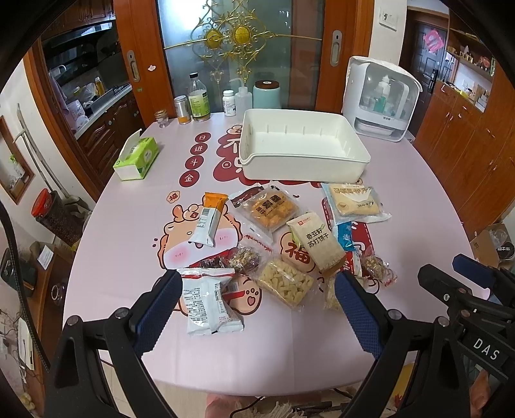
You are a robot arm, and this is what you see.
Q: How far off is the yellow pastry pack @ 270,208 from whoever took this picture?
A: Maybe 0.370 meters.
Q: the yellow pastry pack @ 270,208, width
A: I'd put it at 0.091 meters.
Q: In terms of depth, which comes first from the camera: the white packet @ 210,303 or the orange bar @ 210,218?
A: The white packet is the nearer one.
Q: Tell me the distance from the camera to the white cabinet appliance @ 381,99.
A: About 0.489 meters from the camera.
